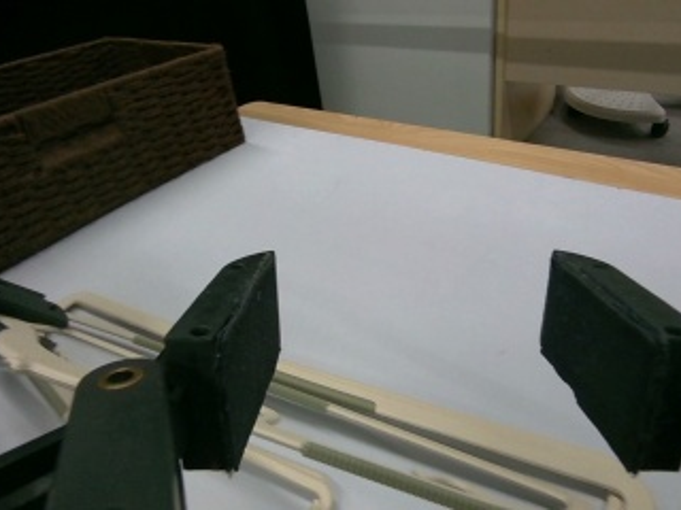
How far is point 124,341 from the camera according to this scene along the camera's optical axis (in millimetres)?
343

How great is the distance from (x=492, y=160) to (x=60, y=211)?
0.44 meters

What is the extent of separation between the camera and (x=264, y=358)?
9.2cm

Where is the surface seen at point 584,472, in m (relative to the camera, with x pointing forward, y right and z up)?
(0.210, 0.115, -0.103)

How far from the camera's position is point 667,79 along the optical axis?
116.6 centimetres

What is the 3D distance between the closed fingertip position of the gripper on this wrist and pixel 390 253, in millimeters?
260

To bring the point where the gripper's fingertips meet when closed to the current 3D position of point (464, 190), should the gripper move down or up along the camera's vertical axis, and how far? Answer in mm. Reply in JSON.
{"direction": "up", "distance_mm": 67}

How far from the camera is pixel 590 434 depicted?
0.22 metres

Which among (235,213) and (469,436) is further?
(235,213)

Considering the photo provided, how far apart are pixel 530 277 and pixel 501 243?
44 millimetres

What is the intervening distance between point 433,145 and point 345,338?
0.32 m

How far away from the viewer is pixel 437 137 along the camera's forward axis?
0.56 meters

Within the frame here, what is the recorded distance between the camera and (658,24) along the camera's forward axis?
43.95 inches

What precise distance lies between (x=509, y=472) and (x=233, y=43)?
138.3 centimetres

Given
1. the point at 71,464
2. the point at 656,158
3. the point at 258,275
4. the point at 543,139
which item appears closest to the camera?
the point at 71,464

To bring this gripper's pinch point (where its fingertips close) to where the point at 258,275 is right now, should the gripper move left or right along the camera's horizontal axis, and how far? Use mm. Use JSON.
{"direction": "left", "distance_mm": 32}

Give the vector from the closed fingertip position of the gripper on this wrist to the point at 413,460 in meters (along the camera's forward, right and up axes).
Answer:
(0.121, 0.021, -0.098)

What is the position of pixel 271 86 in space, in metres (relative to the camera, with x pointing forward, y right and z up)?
(1.508, -0.220, 0.546)

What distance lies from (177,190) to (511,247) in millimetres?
360

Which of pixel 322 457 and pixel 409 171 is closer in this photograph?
pixel 322 457

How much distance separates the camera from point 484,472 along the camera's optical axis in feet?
0.72

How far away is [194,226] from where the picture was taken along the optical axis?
455 mm

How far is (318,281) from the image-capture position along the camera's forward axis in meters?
0.36

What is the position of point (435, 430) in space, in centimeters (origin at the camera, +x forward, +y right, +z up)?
(24.2, 5.0, -9.3)

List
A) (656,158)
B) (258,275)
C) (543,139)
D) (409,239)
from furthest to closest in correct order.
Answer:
(543,139)
(656,158)
(409,239)
(258,275)

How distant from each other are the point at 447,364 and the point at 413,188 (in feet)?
0.70

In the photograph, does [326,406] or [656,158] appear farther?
[656,158]
